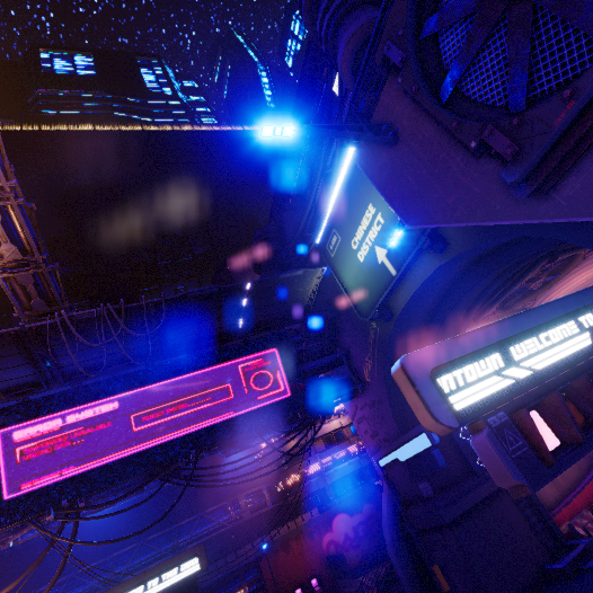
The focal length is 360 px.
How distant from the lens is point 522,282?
57.1 ft

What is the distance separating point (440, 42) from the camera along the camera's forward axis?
20.3ft

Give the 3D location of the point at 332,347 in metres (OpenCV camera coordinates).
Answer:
(2.31, 3.22, 23.16)

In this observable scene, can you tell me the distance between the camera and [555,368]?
451 cm

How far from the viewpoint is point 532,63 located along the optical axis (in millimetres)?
4918

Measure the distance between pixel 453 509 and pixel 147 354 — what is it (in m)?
16.1

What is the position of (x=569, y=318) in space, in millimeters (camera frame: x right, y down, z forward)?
(3977, 310, 5129)

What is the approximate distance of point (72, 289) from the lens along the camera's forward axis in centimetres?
7077

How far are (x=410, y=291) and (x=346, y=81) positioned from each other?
29.4 ft

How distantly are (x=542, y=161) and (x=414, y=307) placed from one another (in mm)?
12891

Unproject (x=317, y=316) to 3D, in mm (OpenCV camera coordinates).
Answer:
(1292, 1136, 21700)

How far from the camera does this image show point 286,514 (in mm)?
36600

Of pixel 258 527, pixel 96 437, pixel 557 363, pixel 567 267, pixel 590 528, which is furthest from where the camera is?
pixel 258 527

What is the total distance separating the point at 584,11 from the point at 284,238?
78.7 ft

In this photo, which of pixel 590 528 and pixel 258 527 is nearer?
pixel 590 528

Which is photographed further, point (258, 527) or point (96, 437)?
point (258, 527)

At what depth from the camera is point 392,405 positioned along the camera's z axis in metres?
19.6

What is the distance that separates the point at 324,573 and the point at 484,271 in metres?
32.9

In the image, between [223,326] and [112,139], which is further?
[112,139]

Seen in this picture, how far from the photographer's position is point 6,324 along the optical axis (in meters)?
66.9

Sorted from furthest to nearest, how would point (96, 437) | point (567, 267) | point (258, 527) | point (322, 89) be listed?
point (322, 89) → point (258, 527) → point (567, 267) → point (96, 437)

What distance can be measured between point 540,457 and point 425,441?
38.2ft

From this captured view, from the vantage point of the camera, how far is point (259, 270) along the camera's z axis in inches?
1101
